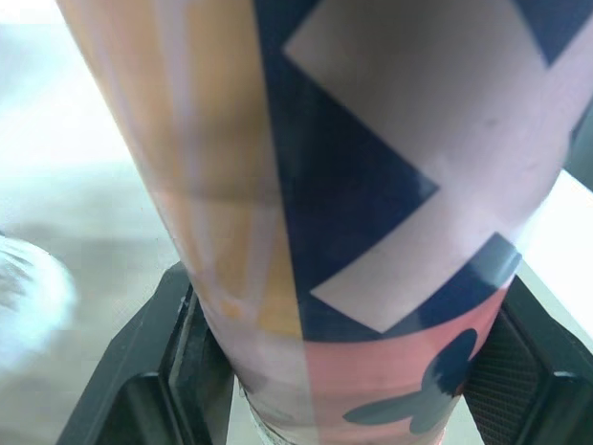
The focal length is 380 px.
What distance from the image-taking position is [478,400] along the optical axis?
6.8cm

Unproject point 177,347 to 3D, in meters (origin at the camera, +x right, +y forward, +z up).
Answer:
(-0.019, 0.059, -0.020)

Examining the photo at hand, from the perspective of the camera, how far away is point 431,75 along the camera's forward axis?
3.6cm

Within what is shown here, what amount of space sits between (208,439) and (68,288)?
14.1cm

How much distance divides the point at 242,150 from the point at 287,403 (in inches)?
1.70

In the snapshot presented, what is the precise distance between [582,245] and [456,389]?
194 millimetres

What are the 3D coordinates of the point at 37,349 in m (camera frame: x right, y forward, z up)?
(-0.103, 0.147, -0.051)

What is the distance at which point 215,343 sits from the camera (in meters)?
0.07

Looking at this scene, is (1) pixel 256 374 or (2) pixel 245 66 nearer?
(2) pixel 245 66

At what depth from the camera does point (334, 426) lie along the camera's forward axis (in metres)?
0.06

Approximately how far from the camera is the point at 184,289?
0.07 metres

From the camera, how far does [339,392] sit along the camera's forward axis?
56mm

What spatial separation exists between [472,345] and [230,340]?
0.130 feet

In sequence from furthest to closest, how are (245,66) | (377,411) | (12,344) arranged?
1. (12,344)
2. (377,411)
3. (245,66)

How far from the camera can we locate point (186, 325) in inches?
2.47

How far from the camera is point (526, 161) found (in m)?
0.05

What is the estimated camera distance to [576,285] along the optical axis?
0.19 meters

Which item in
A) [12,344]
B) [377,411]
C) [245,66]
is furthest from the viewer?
[12,344]

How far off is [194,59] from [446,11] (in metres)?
0.02

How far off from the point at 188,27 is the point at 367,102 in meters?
0.02

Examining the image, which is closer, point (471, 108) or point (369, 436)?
point (471, 108)

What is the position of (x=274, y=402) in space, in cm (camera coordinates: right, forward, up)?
(-0.4, 6.4, -3.1)

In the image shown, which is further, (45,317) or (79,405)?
(45,317)
